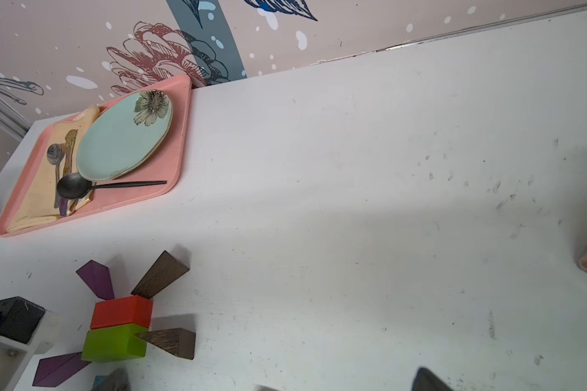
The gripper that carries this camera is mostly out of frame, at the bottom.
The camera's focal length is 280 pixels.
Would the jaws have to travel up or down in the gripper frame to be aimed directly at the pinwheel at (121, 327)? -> Move the gripper down.
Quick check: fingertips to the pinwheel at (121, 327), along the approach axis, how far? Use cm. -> Looks like 17 cm.
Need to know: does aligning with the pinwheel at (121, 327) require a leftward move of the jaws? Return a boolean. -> True
